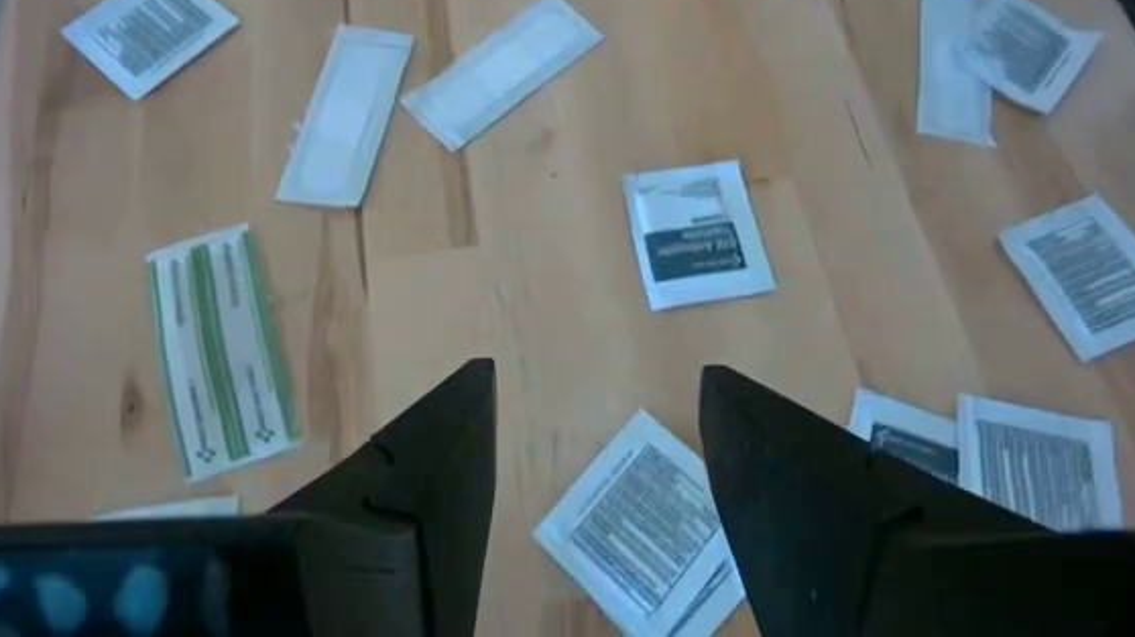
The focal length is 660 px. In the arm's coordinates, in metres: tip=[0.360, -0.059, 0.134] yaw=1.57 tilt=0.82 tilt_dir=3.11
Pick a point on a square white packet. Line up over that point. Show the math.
Square white packet: pixel (1113, 300)
Where the gripper would land: (568, 502)
Offset right in the picture ≈ 0.213 m
Offset up in the picture ≈ 0.073 m
Picture right, in the arm's axes = (cos(yaw), sin(yaw)) = (cos(1.57), sin(1.57)) = (0.001, 1.000)
Picture up, in the arm's axes = (-sin(yaw), cos(yaw)) = (-1.000, 0.001)
Move = offset right × picture right + offset up × picture up = 0.213 × (0.001, 1.000) + 0.073 × (-1.000, 0.001) = (-0.073, 0.213) m
Goal = tip + move = (0.360, -0.059) + (-0.073, 0.213) = (0.287, 0.154) m
Distance to move = √((-0.073)² + 0.213²) = 0.225 m
Lined up before moving (within 0.02 m)? 0.225 ≥ 0.02, so no
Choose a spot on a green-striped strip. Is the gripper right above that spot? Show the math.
Green-striped strip: pixel (155, 281)
Where the gripper would land: (568, 502)
Offset right in the picture ≈ -0.153 m
Offset up in the picture ≈ 0.077 m
Picture right, in the arm's axes = (cos(yaw), sin(yaw)) = (cos(1.57), sin(1.57)) = (0.001, 1.000)
Picture up, in the arm's axes = (-sin(yaw), cos(yaw)) = (-1.000, 0.001)
Move = offset right × picture right + offset up × picture up = -0.153 × (0.001, 1.000) + 0.077 × (-1.000, 0.001) = (-0.077, -0.153) m
Goal = tip + move = (0.360, -0.059) + (-0.077, -0.153) = (0.283, -0.212) m
Distance to move = √((-0.077)² + (-0.153)²) = 0.171 m
Lined up (within 0.02 m)? 0.171 ≥ 0.02, so no
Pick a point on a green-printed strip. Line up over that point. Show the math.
Green-printed strip: pixel (204, 279)
Where the gripper would land: (568, 502)
Offset right in the picture ≈ -0.135 m
Offset up in the picture ≈ 0.078 m
Picture right, in the arm's axes = (cos(yaw), sin(yaw)) = (cos(1.57), sin(1.57)) = (0.001, 1.000)
Picture up, in the arm's axes = (-sin(yaw), cos(yaw)) = (-1.000, 0.001)
Move = offset right × picture right + offset up × picture up = -0.135 × (0.001, 1.000) + 0.078 × (-1.000, 0.001) = (-0.078, -0.135) m
Goal = tip + move = (0.360, -0.059) + (-0.078, -0.135) = (0.282, -0.194) m
Distance to move = √((-0.078)² + (-0.135)²) = 0.156 m
Lined up before moving (within 0.02 m)? 0.156 ≥ 0.02, so no
